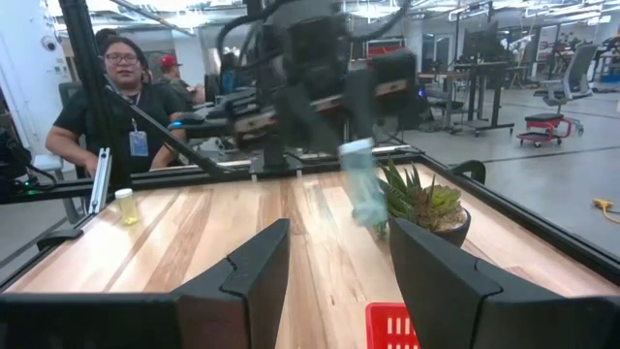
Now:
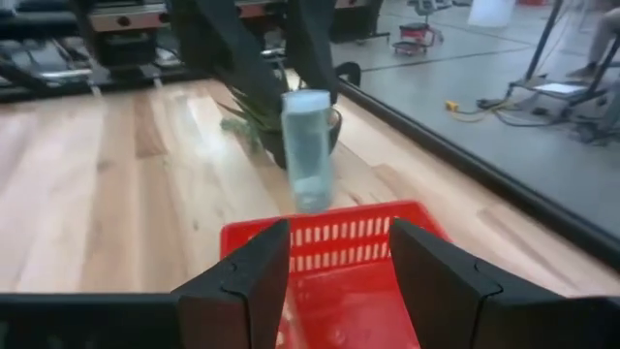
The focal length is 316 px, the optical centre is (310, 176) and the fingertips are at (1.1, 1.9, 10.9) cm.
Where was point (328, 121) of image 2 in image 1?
[456, 219]
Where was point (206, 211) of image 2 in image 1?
[342, 289]
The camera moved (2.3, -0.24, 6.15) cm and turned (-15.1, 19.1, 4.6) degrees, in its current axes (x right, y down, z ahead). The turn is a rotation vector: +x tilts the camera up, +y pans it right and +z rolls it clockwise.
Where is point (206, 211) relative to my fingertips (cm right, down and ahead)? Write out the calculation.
Same point in image 1: (342, 289)
Lens distortion: small
Without the rotation = (342, 289) rotated by (15.1, -19.1, -4.6) degrees = (241, 203)
Disparity in x = 241 - 206 = 35 px
Pixels from centre = 241 - 310 = -69 px
Depth = (focal length * move right - pixels from centre * move ahead) / disparity = (316 * 2.3 - (-69) * 6.15) / 35 = (726.8 - (-424.35)) / 35 = 1151.15 / 35 = 32.9 cm
Right of the camera = (x - centre x) * depth / focal length = (206 - 310) * 32.9 / 316 = -10.8 cm
Down from the camera = (y - centre y) * depth / focal length = (211 - 176) * 32.9 / 316 = 3.6 cm
From the fingertips = (right, down, depth) - fingertips = (-10.8, 3.6, 32.9) - (1.1, 1.9, 10.9) = (-11.9, 1.7, 22.0) cm
Would closing now pinch that exact spot? no
